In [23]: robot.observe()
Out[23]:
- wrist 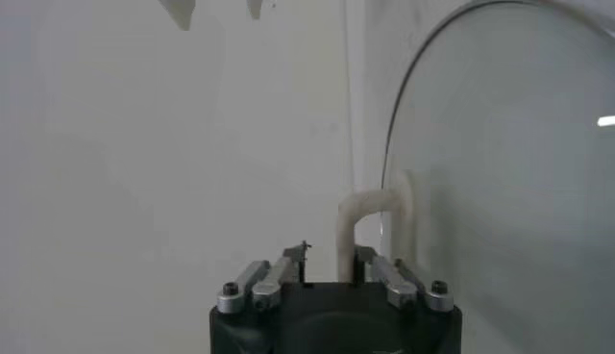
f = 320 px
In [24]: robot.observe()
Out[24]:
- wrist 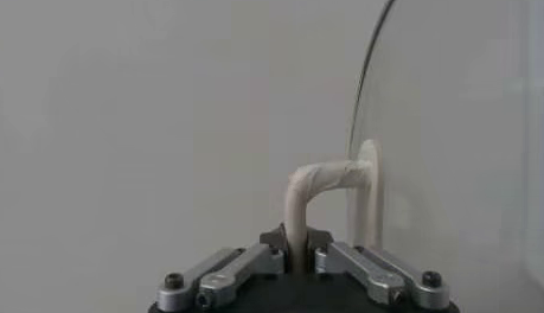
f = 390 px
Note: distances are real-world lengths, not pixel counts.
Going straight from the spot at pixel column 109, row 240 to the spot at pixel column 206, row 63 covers 12 in.
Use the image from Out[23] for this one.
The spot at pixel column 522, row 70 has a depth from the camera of 5 in.
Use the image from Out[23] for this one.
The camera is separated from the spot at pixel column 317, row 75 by 22 in.
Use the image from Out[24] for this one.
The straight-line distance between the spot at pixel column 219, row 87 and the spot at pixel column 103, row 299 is 15 in.
